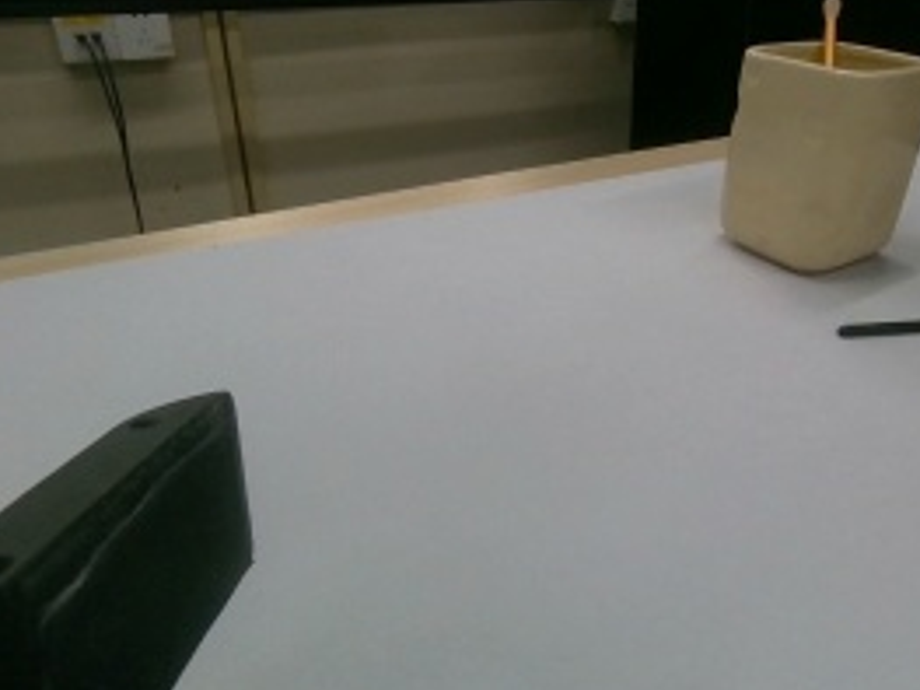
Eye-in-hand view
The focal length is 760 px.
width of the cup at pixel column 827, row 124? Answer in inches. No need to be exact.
Approximately 4 inches.

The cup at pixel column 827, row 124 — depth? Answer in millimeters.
It's 380 millimeters away.

